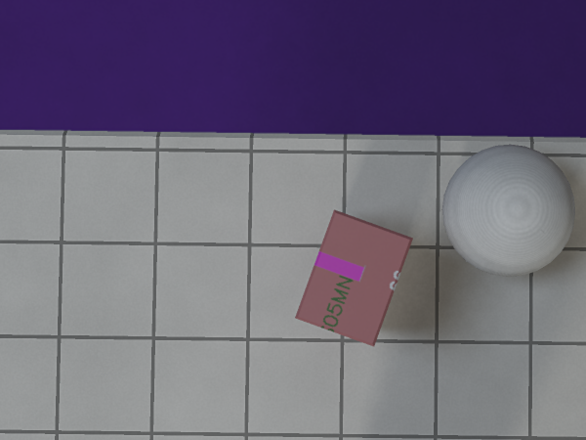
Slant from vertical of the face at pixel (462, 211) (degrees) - 40°
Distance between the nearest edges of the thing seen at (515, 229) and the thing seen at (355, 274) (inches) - 0.5 inches
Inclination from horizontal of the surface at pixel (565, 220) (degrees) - 51°
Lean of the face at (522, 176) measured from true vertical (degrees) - 63°
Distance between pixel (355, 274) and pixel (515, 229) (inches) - 2.1 inches
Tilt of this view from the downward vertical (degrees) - 5°
